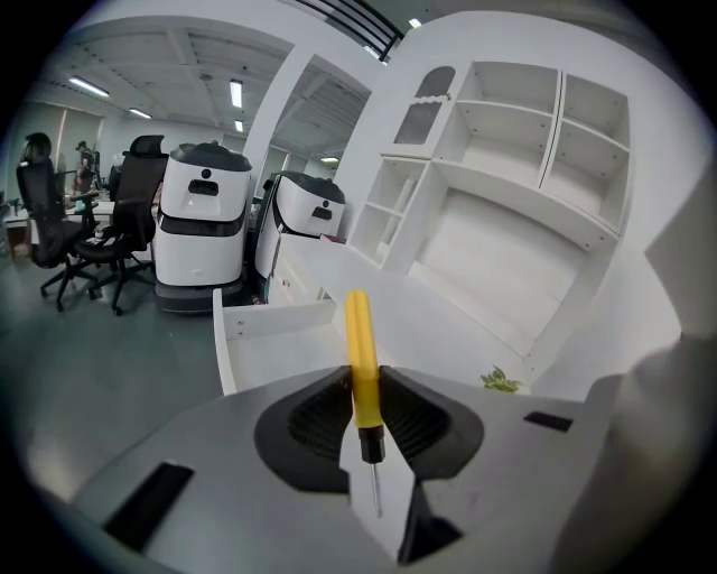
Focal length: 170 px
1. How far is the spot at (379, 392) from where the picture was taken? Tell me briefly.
Roughly 9.6 centimetres from the viewpoint.
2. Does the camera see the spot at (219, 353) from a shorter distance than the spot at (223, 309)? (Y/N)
Y.
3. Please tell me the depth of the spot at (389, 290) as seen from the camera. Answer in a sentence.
I'd estimate 57.6 centimetres.
